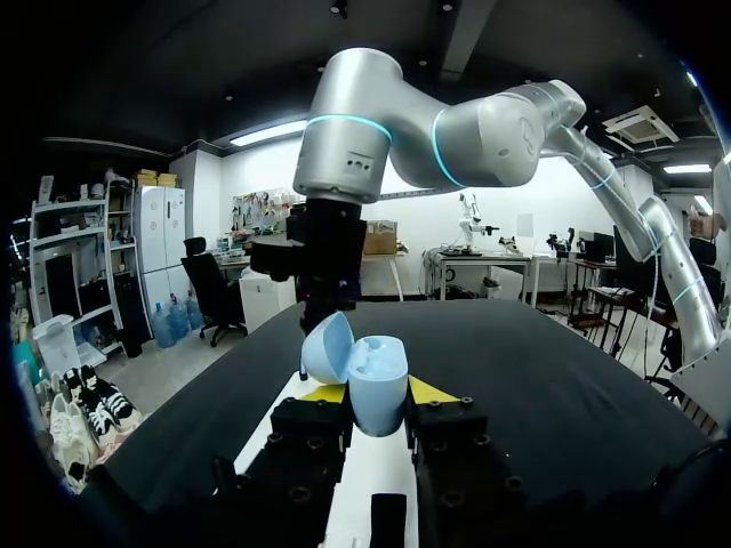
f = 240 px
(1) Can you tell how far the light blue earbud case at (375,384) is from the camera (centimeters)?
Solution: 10 cm
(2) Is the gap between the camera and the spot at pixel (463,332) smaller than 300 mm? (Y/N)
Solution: N
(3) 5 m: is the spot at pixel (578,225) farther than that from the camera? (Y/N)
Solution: N
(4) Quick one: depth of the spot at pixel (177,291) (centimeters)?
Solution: 236 cm
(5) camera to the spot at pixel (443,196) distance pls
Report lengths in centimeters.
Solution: 284 cm
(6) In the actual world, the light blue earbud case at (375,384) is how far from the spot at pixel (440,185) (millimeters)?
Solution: 231 mm
